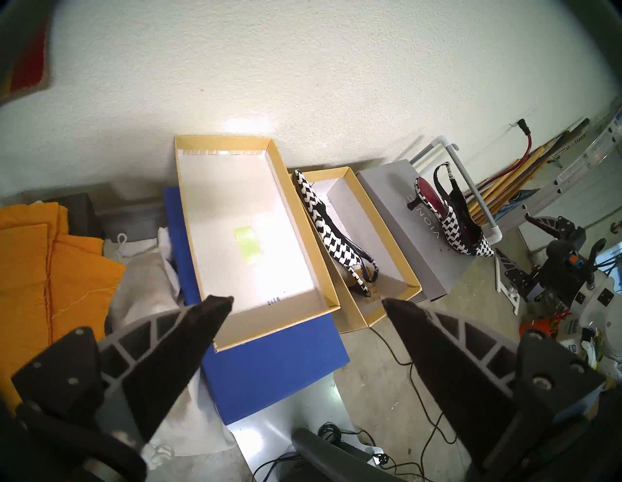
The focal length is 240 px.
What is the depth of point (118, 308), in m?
0.245
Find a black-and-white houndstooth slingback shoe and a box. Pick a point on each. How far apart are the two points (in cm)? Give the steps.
Black-and-white houndstooth slingback shoe: pixel (348, 255), depth ≈ 38.9 cm
Box: pixel (253, 246), depth ≈ 31.1 cm
Offset in the image plane ≈ 14.0 cm
Depth offset = 38.9 - 31.1 = 7.8 cm
Straight-line distance = √(offset in the image plane² + depth offset²) = √(14.0² + 7.8²) = 16.0 cm
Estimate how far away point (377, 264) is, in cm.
46.8
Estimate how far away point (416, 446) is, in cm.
129.2
